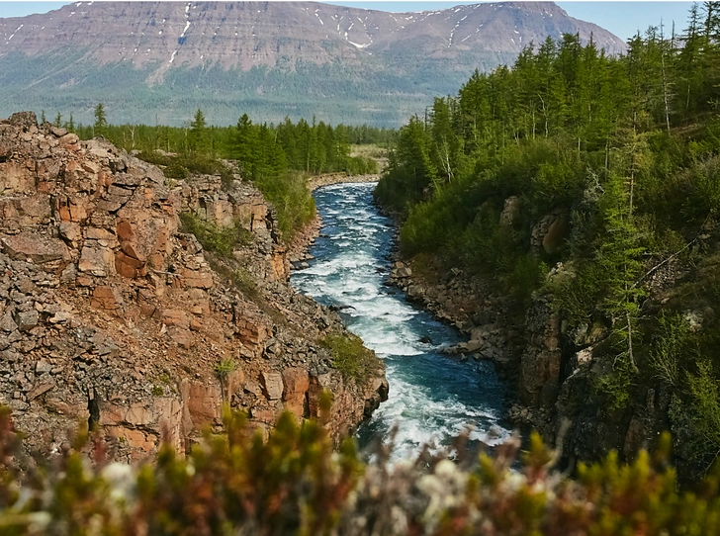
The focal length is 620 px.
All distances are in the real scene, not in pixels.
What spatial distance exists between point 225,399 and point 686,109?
111ft

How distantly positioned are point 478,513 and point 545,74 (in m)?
52.9

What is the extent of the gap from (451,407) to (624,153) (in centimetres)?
1165

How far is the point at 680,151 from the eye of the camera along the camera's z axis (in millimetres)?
27562

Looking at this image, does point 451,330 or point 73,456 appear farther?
point 451,330

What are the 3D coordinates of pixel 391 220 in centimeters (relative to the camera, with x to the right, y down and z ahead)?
(311, -479, 6159)

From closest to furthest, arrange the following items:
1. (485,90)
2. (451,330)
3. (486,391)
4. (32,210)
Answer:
(32,210), (486,391), (451,330), (485,90)

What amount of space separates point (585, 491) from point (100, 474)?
3922 mm

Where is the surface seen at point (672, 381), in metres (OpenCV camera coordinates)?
(8.50, 3.08, 16.81)

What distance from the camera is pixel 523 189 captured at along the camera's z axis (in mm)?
37500

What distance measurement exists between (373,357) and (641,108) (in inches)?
646

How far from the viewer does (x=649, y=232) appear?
2311 cm

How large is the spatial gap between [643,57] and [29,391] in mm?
48485

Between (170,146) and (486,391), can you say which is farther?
(170,146)

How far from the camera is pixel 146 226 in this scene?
18531mm

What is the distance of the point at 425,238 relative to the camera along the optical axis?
144 feet

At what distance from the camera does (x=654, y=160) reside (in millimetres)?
27734

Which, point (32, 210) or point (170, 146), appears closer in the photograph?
point (32, 210)

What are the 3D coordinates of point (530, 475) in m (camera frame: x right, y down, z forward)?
(1.34, 1.62, 4.83)

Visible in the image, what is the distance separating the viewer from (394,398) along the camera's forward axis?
2448cm

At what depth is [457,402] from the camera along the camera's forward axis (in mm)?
24391

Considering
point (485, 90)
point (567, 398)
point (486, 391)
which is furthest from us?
point (485, 90)

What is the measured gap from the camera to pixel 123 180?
62.3 feet
